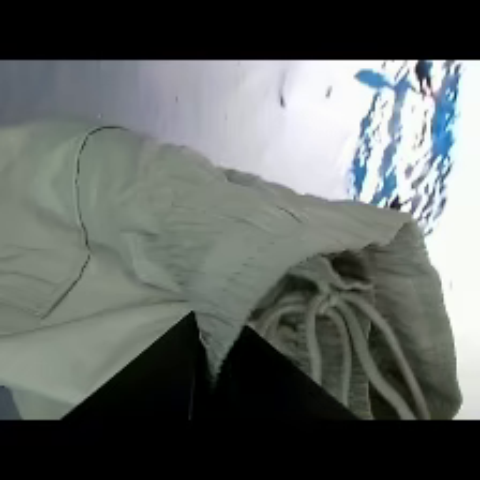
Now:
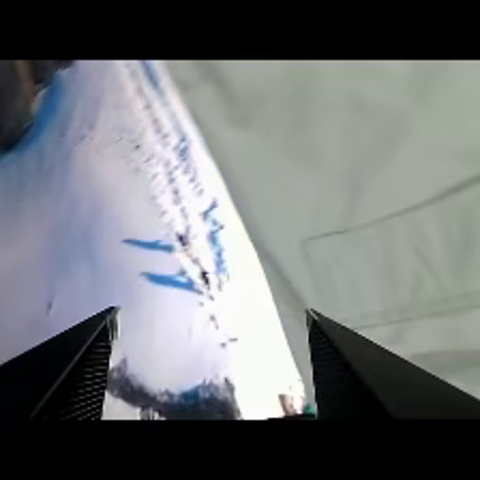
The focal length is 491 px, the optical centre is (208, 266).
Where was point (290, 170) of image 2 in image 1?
out of view
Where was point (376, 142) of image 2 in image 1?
out of view
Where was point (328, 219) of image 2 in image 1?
out of view
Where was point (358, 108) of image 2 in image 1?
out of view
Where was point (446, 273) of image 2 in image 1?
out of view
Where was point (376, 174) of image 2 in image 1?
out of view
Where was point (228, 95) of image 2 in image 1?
out of view
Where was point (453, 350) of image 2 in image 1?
out of view
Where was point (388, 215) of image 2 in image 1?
out of view
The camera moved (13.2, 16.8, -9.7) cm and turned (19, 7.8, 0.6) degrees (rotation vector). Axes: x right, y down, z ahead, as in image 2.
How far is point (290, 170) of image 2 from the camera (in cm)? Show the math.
Match in image 1: out of view, so can't triangulate
Depth by eye ≈ 36.1 cm
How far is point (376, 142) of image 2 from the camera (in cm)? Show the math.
Match in image 1: out of view, so can't triangulate
Depth by eye ≈ 34.0 cm
